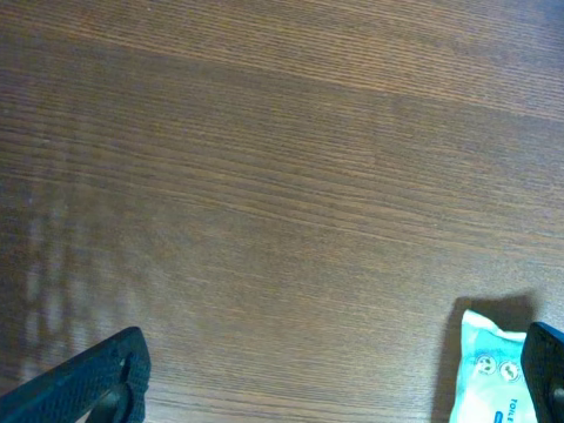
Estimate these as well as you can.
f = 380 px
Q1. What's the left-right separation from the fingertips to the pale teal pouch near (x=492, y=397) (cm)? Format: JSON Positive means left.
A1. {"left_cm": -11.0}

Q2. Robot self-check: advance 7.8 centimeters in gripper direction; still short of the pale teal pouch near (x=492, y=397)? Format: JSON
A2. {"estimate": true}

